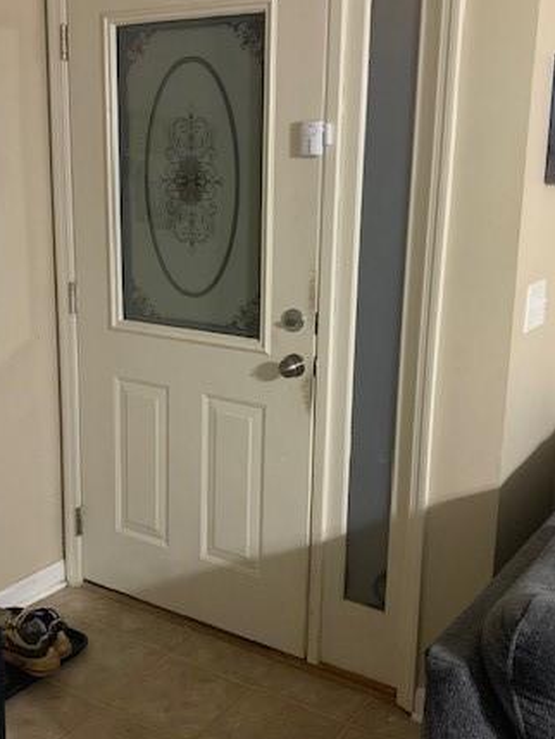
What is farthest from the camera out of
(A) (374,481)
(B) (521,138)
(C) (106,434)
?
(C) (106,434)

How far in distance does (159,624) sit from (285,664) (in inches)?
17.9

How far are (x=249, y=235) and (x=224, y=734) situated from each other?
4.46ft

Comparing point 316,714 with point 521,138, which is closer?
point 521,138

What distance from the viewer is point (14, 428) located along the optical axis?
272 centimetres

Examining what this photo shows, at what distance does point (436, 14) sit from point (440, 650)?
1448 millimetres

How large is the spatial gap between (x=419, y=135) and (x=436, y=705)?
1.34m

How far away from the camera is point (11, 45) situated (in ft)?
8.19

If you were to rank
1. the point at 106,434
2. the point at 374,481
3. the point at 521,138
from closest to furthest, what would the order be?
the point at 521,138 → the point at 374,481 → the point at 106,434

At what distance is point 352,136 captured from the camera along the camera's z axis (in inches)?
85.2

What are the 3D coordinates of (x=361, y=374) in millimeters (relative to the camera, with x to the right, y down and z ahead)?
(225, 14, 2311)

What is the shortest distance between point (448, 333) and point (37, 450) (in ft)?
4.77

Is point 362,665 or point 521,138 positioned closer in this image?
point 521,138

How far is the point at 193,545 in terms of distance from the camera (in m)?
2.71

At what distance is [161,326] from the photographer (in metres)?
2.63

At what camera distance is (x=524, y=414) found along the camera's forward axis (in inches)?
89.0

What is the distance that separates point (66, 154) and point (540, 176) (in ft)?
4.72

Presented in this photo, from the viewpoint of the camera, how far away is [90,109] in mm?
2577

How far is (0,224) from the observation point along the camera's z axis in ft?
8.37

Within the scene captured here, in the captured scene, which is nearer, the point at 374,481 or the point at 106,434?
the point at 374,481

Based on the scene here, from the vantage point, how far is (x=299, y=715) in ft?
7.72

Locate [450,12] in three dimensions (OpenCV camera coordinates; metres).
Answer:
(0.40, -0.83, 1.97)

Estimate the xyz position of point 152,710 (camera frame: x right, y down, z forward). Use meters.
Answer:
(-0.34, 0.94, 2.35)
